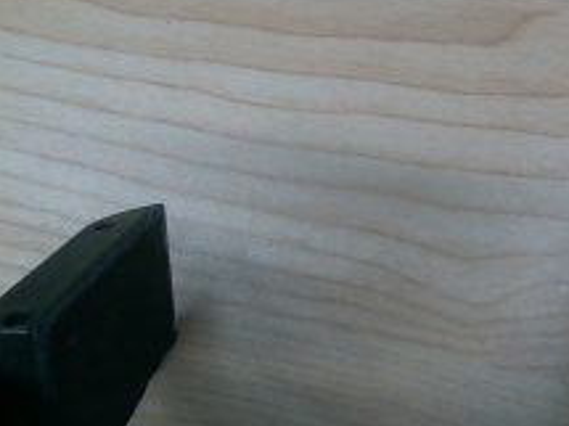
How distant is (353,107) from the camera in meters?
0.122

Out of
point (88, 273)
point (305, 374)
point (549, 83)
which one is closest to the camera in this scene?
point (88, 273)

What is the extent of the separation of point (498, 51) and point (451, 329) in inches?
2.61

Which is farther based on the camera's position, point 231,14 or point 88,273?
point 231,14

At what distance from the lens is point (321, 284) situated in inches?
4.13

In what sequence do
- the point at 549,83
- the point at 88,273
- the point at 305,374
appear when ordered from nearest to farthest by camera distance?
the point at 88,273, the point at 305,374, the point at 549,83

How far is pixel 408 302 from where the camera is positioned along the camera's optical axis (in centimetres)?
10.2

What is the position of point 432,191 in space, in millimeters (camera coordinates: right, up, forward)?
(29, 4, 111)

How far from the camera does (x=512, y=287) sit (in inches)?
3.97

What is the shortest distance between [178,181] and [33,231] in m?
0.029

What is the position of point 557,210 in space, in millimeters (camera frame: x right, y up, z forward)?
(53, 1, 107)

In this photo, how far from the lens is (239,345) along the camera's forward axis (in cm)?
10.2

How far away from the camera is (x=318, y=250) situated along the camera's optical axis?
0.354 ft

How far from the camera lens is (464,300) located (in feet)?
0.330

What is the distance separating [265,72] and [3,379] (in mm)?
86

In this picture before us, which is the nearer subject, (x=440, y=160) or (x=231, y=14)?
(x=440, y=160)

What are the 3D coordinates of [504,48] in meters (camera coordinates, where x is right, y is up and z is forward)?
(0.050, 0.037, 0.126)

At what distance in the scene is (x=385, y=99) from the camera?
12.3 centimetres

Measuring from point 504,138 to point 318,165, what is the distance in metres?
0.039

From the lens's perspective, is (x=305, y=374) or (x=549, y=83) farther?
(x=549, y=83)

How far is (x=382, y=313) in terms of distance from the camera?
3.99 inches

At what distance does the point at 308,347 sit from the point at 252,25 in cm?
7.7

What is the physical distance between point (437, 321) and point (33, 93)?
0.099 metres
